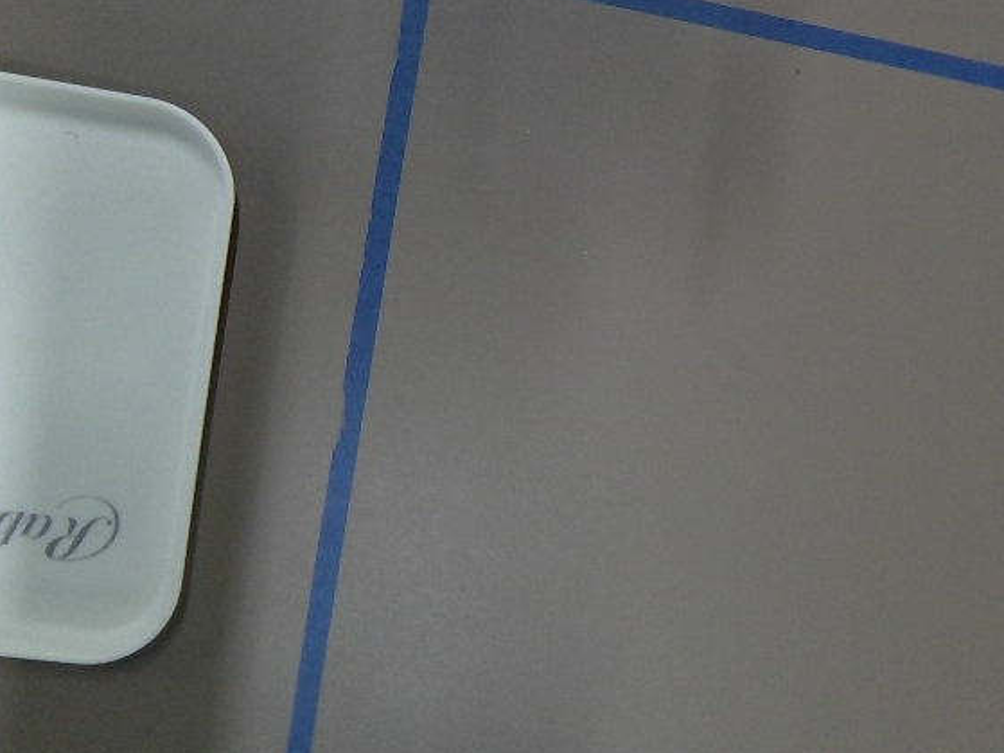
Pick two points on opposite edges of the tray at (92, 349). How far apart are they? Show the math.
Actual span ≈ 22.2 cm
Opposite edges: (109, 92), (109, 662)
Span in pixels = 662 - 92 = 570 px
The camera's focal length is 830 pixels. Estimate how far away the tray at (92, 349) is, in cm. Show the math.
Distance from the camera = focal length × actual span / span in pixels = 830 × 22.2 / 570 = 32.3 cm
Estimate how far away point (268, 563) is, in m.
0.341
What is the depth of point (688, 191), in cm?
35.2
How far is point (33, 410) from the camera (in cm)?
32.2
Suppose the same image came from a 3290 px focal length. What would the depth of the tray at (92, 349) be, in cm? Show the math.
Distance from the camera = focal length × actual span / span in pixels = 3290 × 22.2 / 570 = 128.1 cm
